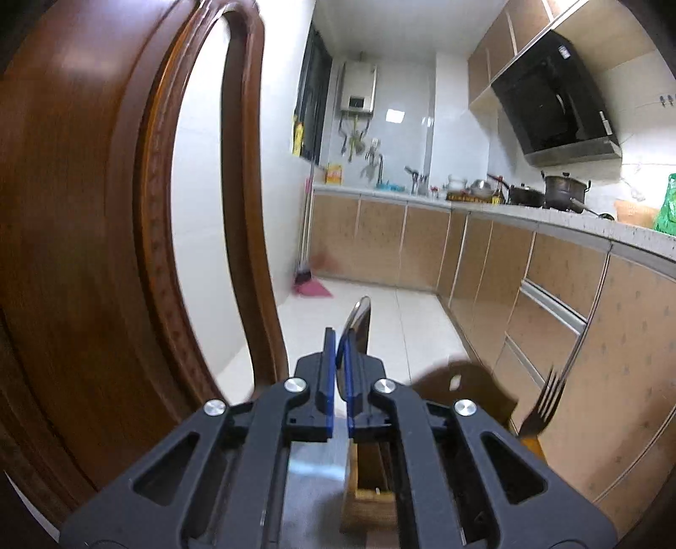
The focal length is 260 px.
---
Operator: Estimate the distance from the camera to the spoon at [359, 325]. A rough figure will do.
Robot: Roughly 0.12m
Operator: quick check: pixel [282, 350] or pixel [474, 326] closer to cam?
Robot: Pixel [282, 350]
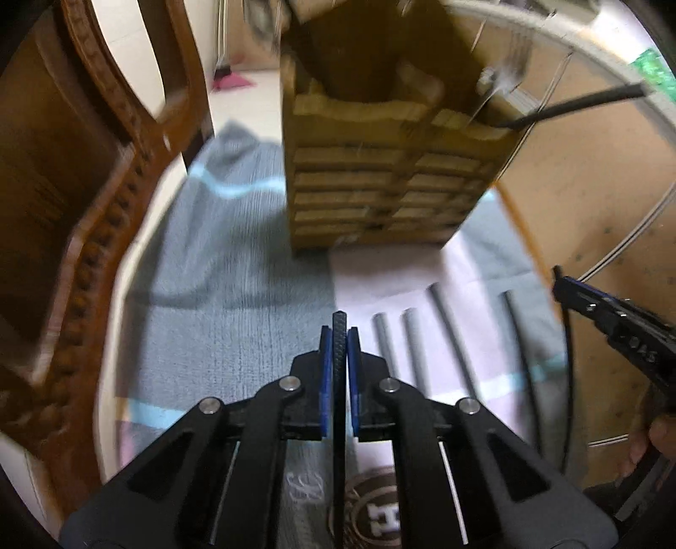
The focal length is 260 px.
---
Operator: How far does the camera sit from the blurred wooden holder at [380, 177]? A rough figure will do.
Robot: Roughly 0.12m
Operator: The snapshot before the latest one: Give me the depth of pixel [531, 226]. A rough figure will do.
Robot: Roughly 0.80m
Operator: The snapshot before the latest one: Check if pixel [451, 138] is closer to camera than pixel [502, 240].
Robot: No
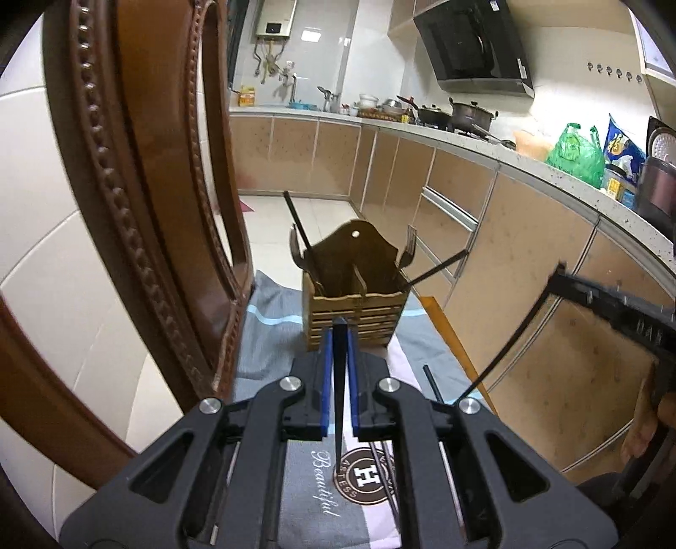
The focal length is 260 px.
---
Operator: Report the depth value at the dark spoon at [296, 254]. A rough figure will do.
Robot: Roughly 0.32m
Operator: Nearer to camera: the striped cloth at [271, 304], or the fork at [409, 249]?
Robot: The fork
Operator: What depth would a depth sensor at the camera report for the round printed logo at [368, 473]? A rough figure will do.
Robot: Roughly 0.24m
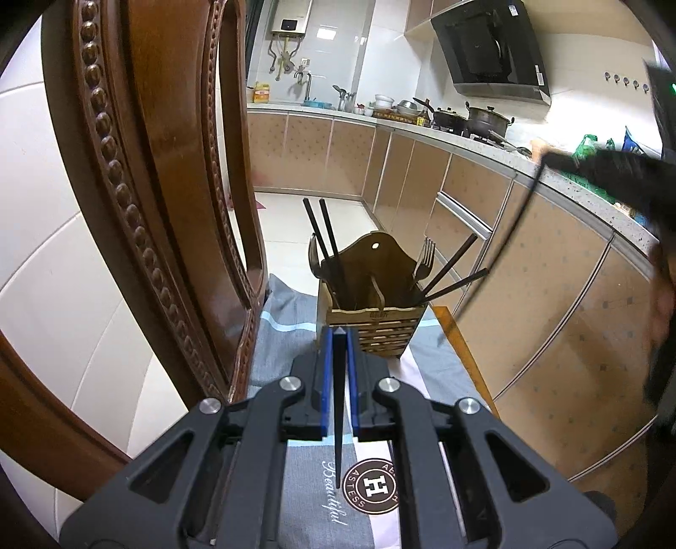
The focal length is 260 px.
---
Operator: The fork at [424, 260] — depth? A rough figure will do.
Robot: Roughly 0.36m
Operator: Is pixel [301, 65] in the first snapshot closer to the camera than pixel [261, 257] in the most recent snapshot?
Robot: No
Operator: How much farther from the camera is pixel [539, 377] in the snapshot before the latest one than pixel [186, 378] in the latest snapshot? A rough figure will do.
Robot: 0.35m
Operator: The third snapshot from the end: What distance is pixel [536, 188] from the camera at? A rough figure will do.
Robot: Roughly 0.52m
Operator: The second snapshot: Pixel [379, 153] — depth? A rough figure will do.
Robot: Roughly 0.10m
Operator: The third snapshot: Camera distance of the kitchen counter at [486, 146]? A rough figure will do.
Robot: Roughly 0.70m
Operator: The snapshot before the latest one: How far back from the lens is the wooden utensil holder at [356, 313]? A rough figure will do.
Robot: Roughly 0.35m
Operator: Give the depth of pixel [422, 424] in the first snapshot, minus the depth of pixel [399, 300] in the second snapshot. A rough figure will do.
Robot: -0.13m
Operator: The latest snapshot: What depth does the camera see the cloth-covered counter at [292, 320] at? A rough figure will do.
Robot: Roughly 0.45m
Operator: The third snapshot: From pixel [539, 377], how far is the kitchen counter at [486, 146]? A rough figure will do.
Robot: Roughly 0.74m
